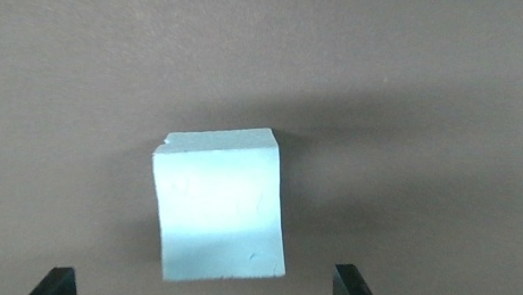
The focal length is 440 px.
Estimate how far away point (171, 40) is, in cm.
24.2
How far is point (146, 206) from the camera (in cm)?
25.6
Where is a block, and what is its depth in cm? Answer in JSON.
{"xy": [216, 177], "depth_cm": 19.3}
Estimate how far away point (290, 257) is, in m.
0.259
